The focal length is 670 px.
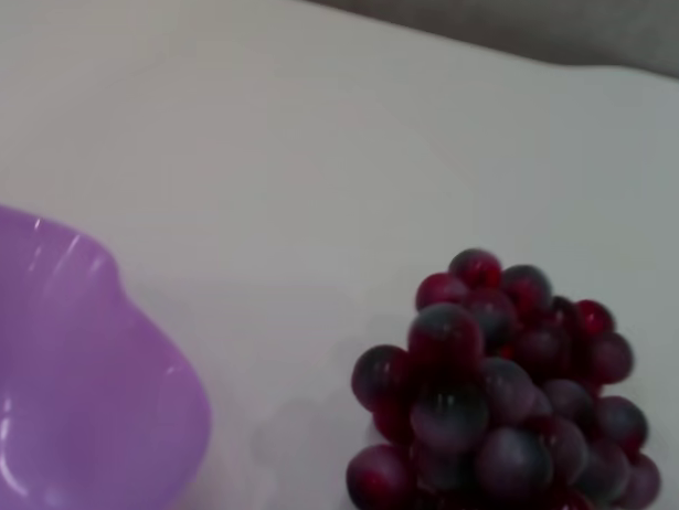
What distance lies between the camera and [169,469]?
18.8 cm

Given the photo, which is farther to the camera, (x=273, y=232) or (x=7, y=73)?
(x=7, y=73)

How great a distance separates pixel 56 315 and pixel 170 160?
0.136 meters

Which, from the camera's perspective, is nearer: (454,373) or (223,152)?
(454,373)

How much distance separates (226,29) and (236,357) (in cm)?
28.1

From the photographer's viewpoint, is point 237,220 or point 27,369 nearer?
point 27,369

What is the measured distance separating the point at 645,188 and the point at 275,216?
0.197 meters

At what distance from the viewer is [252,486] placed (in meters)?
0.215

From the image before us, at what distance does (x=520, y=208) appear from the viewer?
0.334 metres

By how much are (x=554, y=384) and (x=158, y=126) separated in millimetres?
252

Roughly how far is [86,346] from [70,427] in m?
0.026

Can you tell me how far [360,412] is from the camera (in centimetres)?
23.8

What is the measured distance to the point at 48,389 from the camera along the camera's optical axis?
0.222 m

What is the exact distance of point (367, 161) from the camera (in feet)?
1.159

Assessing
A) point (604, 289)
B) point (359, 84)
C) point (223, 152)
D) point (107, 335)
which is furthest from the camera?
point (359, 84)

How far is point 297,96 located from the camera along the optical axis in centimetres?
39.7

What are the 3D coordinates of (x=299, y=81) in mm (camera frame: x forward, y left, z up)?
(411, 24, 107)

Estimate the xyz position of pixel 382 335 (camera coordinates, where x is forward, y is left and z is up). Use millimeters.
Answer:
(265, -17, -32)

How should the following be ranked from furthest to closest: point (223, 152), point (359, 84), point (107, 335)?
1. point (359, 84)
2. point (223, 152)
3. point (107, 335)

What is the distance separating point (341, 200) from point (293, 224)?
31 millimetres

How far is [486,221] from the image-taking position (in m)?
0.324

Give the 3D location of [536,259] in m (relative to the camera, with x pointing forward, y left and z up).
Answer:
(0.306, -0.090, -0.002)

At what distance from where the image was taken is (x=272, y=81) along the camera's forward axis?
1.341 ft
